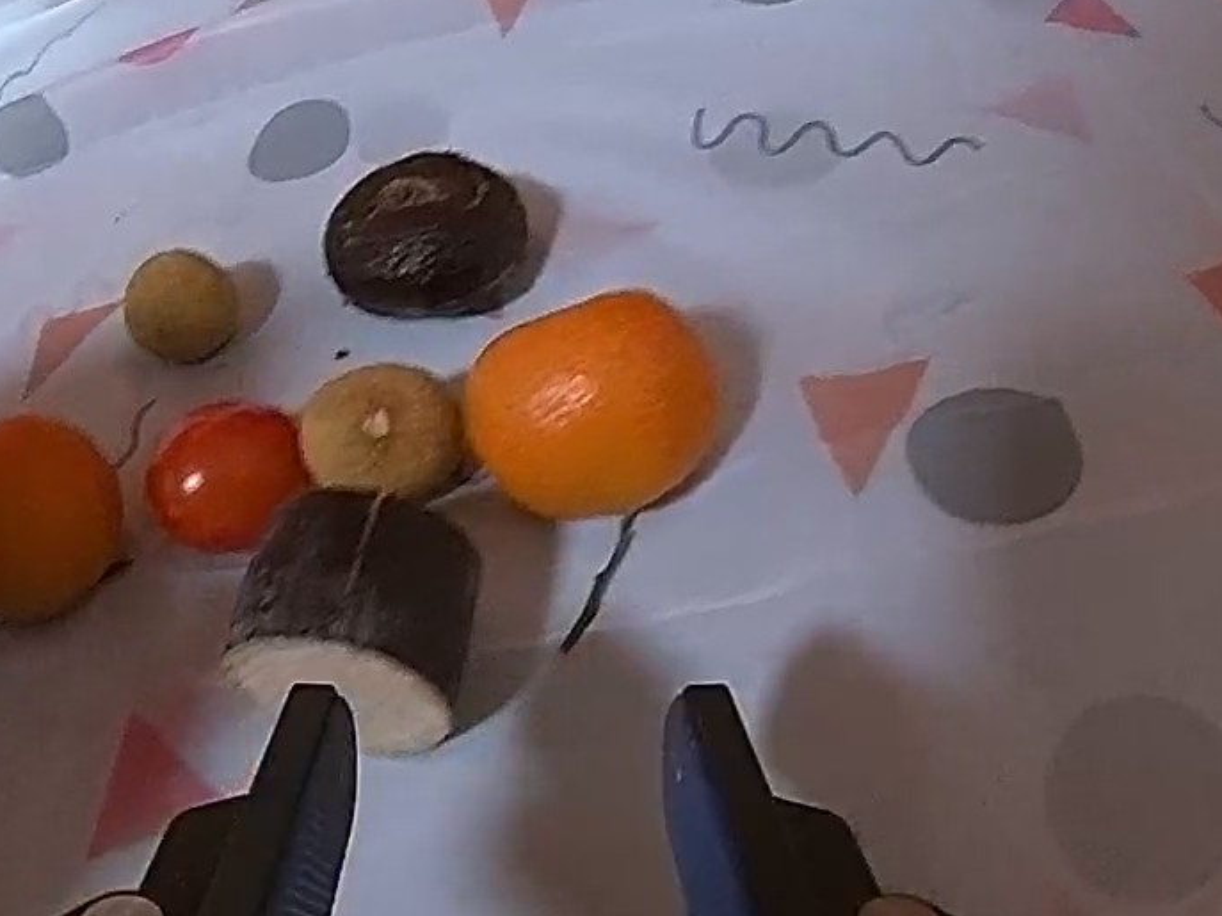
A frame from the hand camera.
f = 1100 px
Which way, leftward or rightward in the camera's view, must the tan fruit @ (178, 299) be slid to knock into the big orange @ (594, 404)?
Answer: rightward
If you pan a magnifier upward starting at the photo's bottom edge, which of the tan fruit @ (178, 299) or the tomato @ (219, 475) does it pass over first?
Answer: the tomato
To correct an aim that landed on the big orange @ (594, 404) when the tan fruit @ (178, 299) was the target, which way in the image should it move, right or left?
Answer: left
